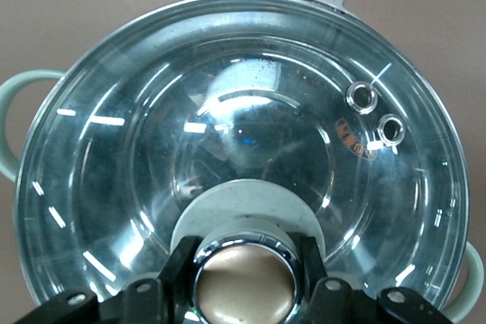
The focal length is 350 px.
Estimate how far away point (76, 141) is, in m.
0.186
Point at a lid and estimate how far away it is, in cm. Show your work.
Position in the image: (273, 87)
Opposite edges: (26, 145), (461, 151)
Apparent size = √((461 - 26)² + (151 - 145)²) = 435 px
Real size ≈ 22.7 cm
Distance from the camera = focal length · real size / apparent size = 350 · 22.7 / 435 = 18.3 cm
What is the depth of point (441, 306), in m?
0.187
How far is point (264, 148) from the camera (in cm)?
19.2
